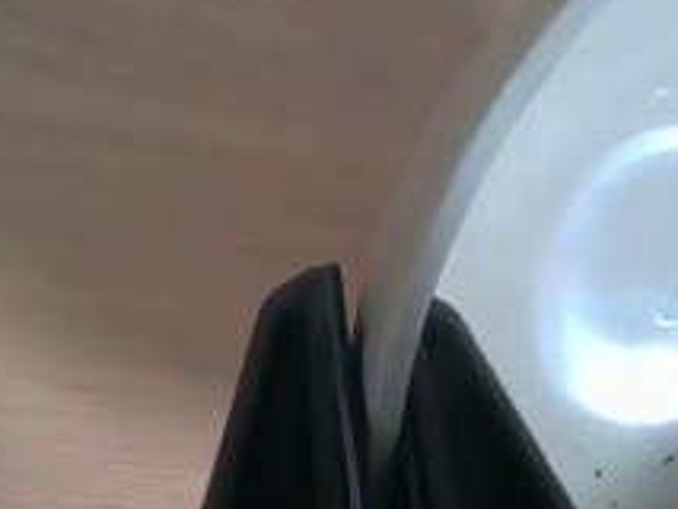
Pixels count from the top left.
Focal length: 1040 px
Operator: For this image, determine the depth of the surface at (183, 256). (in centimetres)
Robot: about 17.8 cm
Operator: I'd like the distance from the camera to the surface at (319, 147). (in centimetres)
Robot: about 19.5 cm
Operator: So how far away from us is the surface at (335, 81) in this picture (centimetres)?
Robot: about 19.9 cm
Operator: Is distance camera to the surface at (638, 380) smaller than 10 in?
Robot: yes
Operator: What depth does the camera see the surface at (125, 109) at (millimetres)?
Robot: about 177 mm
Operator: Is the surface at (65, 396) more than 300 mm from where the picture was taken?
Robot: no
